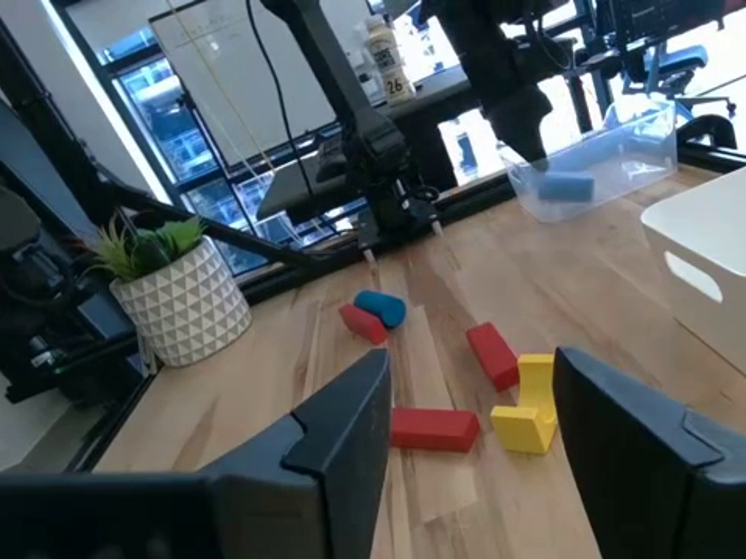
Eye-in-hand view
Question: Can you tell me which way the gripper should slide sideways to avoid the red block at pixel (425, 428)?
Answer: right

Question: Going sideways, which direction moves the gripper toward the blue block at pixel (377, 302): right or left?
Answer: left

Question: Quick one: is the gripper right or left of the yellow block at pixel (525, 422) in the frame?
Answer: left

